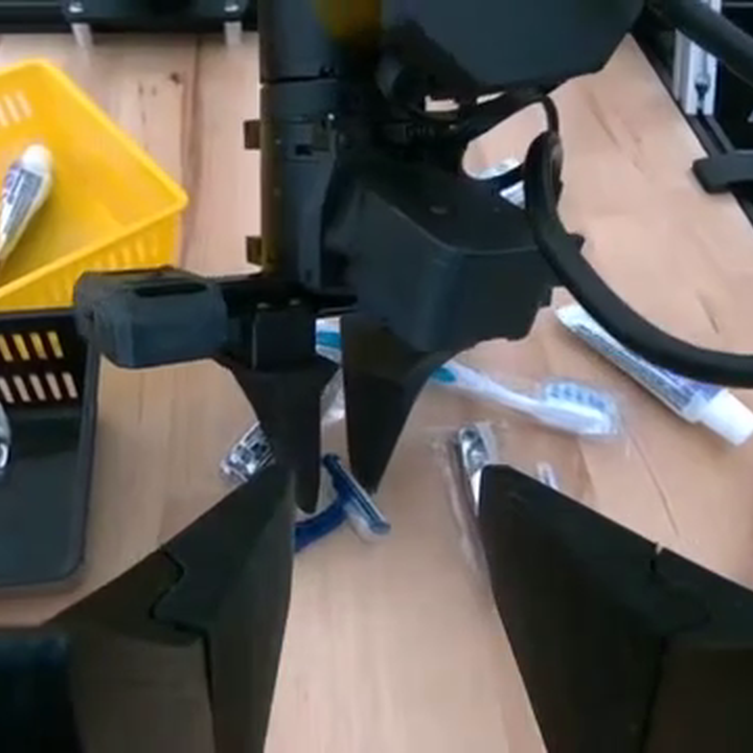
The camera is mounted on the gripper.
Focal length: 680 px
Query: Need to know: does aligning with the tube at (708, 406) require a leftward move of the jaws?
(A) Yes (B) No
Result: B
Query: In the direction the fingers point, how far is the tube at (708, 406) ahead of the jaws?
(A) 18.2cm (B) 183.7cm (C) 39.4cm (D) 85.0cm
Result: A
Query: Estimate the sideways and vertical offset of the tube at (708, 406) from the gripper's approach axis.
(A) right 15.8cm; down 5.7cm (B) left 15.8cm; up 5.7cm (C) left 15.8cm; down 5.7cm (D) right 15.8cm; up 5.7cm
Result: A
